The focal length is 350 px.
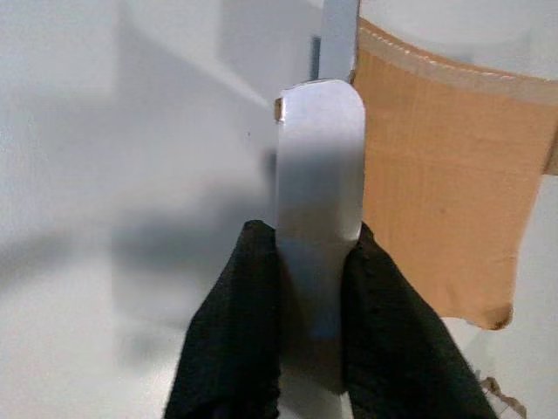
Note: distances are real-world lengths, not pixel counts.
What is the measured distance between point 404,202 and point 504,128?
8.3 centimetres

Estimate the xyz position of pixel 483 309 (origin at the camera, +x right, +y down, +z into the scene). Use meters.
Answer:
(0.131, 0.068, 0.224)

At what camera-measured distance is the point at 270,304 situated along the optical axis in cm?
6.4

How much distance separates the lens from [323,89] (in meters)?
0.07

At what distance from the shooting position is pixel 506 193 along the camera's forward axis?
0.733ft

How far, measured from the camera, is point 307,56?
0.13 metres

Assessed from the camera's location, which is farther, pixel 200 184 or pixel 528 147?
pixel 528 147

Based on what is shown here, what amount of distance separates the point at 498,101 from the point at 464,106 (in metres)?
0.03

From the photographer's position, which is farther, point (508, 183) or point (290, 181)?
point (508, 183)

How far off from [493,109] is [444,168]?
4.9 centimetres

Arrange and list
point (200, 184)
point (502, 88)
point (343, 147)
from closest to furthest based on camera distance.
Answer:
1. point (343, 147)
2. point (200, 184)
3. point (502, 88)

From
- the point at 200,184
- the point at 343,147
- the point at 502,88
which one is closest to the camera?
the point at 343,147

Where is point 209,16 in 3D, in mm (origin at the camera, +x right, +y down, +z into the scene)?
(-24, -65, 123)

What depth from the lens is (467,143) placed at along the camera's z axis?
0.21 m

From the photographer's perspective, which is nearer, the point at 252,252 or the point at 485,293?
the point at 252,252

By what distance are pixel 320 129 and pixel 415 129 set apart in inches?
5.51

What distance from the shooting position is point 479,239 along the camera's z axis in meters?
0.22

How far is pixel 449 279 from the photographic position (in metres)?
0.21

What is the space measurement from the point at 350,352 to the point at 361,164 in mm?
38

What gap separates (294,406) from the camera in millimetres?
75

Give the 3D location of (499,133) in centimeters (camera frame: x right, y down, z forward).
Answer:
(13.4, -4.2, 21.4)

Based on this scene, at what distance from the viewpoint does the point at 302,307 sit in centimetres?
7.4
